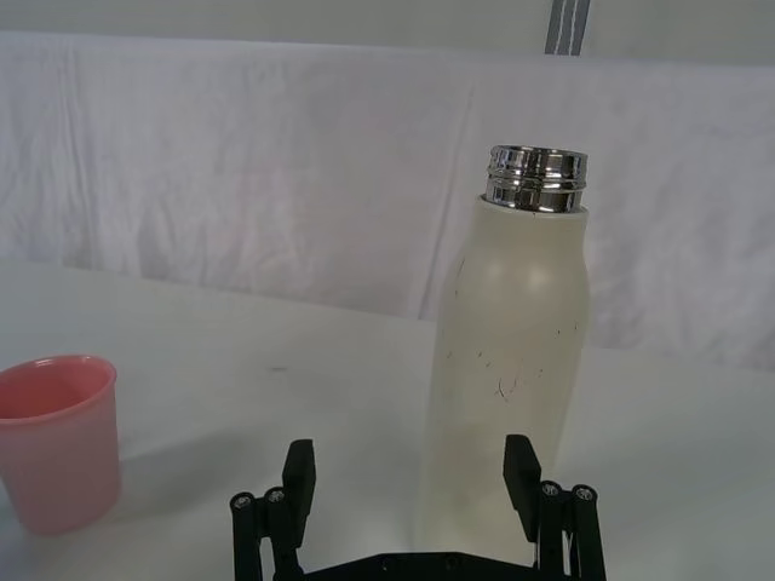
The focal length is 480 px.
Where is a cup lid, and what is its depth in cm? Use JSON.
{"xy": [58, 442], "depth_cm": 24.7}
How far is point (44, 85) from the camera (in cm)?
65.5
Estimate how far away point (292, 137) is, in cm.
60.1
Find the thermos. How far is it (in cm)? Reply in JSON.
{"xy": [511, 362], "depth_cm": 19.8}
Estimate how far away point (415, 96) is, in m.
0.552
